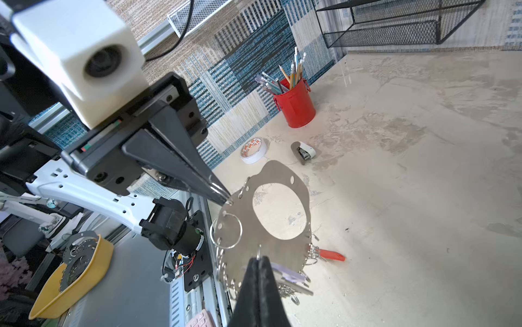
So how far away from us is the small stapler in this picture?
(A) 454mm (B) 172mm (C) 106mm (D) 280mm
(A) 454mm
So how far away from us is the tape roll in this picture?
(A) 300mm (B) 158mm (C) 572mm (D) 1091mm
(C) 572mm
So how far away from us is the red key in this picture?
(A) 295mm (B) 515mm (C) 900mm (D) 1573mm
(A) 295mm
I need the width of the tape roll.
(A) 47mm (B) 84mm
(B) 84mm
